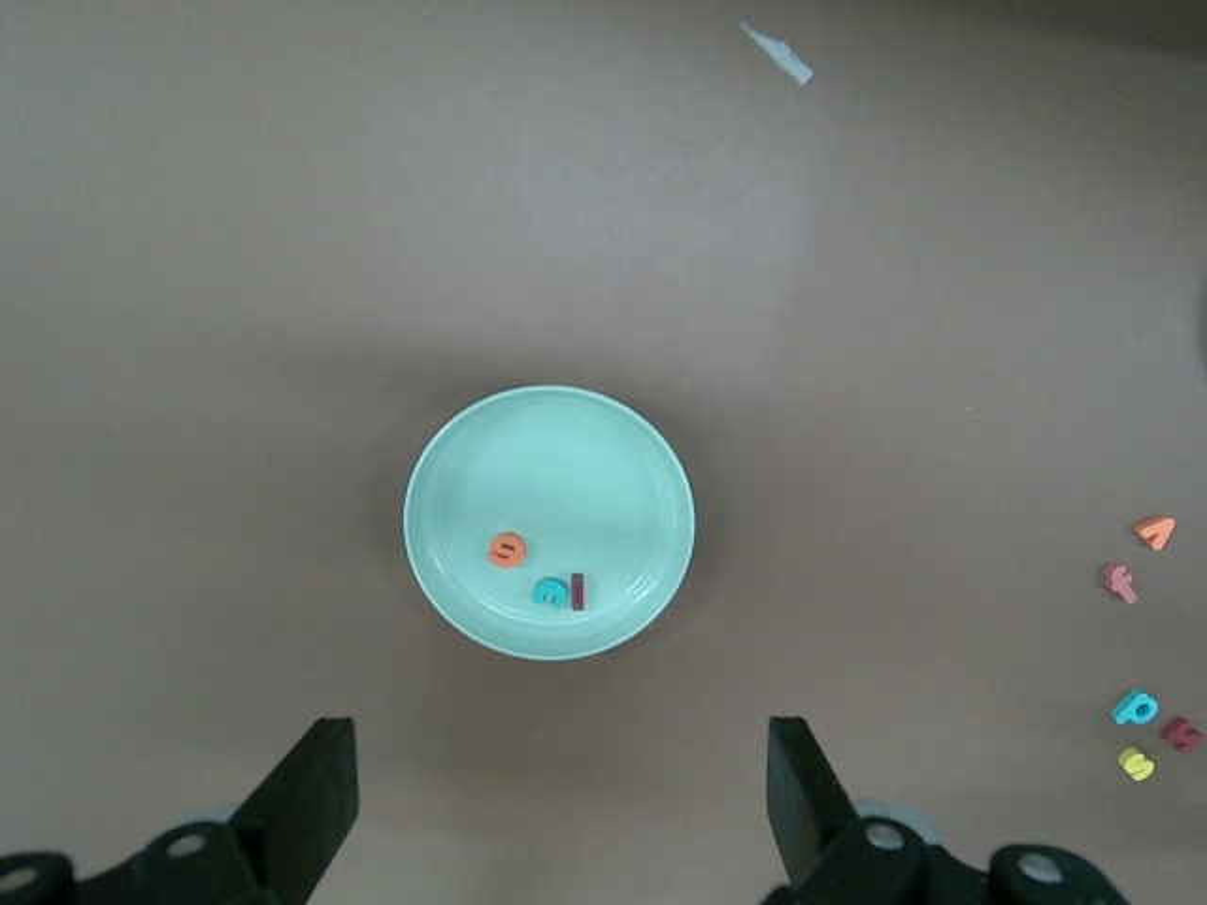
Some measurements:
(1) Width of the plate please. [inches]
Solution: 7.8
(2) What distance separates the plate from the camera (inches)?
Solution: 20.1
